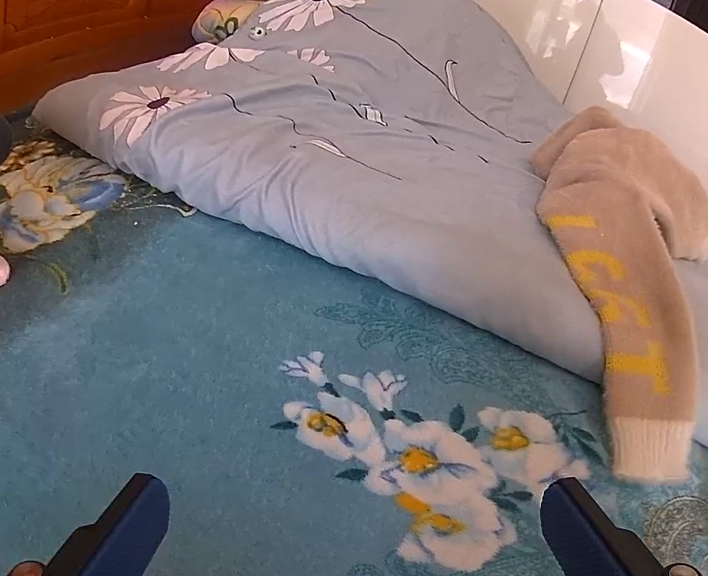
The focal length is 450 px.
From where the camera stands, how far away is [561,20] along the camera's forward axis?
1276mm

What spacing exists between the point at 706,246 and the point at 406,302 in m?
0.544

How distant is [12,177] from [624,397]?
0.723m

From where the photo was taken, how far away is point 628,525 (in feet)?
0.840

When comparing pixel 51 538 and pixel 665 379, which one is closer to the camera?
pixel 51 538

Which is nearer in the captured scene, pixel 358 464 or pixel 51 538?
pixel 51 538

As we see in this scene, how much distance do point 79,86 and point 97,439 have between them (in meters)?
0.511

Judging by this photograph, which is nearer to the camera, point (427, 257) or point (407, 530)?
point (407, 530)

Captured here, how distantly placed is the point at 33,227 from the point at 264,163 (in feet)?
0.852

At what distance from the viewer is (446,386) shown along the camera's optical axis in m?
0.337

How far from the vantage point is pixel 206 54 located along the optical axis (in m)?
0.668

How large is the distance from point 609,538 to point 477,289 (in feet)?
1.036

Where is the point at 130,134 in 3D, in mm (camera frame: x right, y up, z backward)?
(-251, 180, -445)

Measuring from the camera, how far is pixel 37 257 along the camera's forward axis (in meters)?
0.355

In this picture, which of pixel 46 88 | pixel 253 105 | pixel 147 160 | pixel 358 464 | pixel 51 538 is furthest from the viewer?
pixel 46 88

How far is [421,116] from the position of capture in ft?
2.449

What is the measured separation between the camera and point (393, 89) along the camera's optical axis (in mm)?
735

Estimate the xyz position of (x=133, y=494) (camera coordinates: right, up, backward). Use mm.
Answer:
(-51, -46, -87)

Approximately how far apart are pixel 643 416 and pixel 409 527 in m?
0.224

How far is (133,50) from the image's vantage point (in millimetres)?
839

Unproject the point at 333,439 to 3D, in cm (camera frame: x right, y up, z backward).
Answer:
(-1.3, -9.9, -28.4)

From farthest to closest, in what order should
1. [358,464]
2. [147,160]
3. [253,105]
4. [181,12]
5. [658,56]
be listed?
1. [658,56]
2. [181,12]
3. [253,105]
4. [147,160]
5. [358,464]

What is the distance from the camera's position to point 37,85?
0.648 meters
